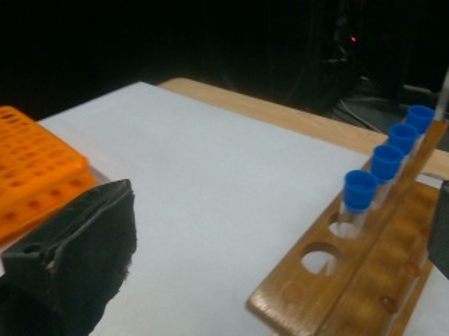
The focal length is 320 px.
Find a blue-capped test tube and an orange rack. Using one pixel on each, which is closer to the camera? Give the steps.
Blue-capped test tube: at (360, 179), depth ≈ 16.3 cm
Orange rack: at (12, 172), depth ≈ 32.3 cm
Compare the depths: 16.3 < 32.3
Answer: blue-capped test tube
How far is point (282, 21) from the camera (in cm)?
145.0
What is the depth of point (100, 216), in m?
0.072
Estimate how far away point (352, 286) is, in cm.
23.6
